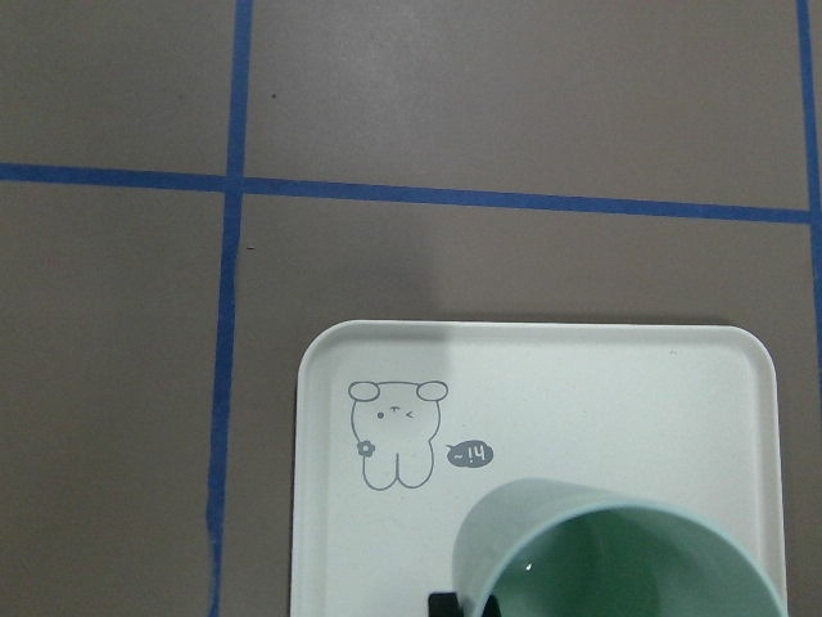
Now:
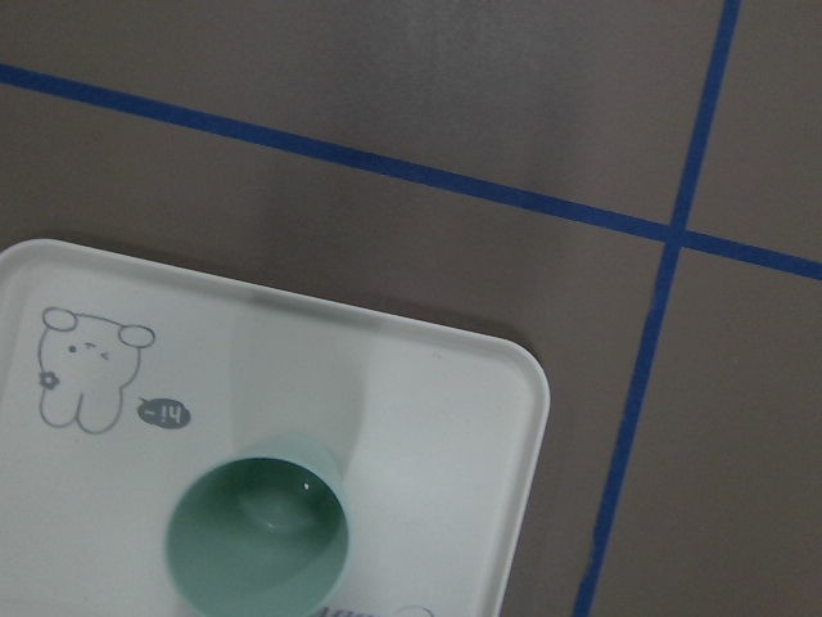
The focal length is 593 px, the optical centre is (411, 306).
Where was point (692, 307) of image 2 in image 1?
out of view
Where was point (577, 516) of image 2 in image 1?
out of view
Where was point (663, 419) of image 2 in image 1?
out of view
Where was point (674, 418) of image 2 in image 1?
out of view
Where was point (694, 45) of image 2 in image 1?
out of view
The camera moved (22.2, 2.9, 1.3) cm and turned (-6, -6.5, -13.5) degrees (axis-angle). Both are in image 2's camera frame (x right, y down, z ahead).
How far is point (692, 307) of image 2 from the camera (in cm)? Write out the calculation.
In image 1: out of view, so can't triangulate
Estimated depth ≈ 35.8 cm
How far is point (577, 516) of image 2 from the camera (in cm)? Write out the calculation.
In image 1: out of view, so can't triangulate
Estimated depth ≈ 35.9 cm
